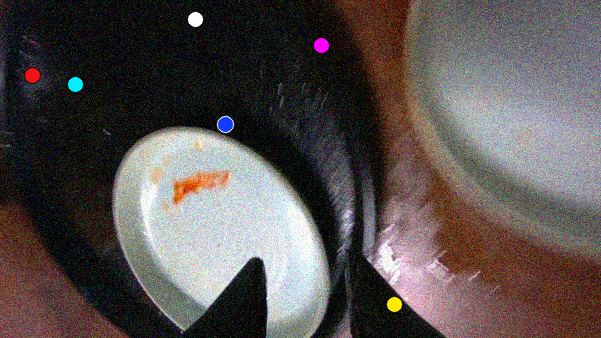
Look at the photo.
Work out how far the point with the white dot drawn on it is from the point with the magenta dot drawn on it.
approx. 0.087 m
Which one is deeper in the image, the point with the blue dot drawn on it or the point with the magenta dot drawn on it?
the point with the blue dot drawn on it
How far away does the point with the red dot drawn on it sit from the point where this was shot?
approx. 0.271 m
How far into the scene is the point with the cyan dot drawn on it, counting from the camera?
approx. 0.256 m
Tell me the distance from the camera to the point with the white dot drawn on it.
approx. 0.195 m
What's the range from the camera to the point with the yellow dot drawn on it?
approx. 0.063 m
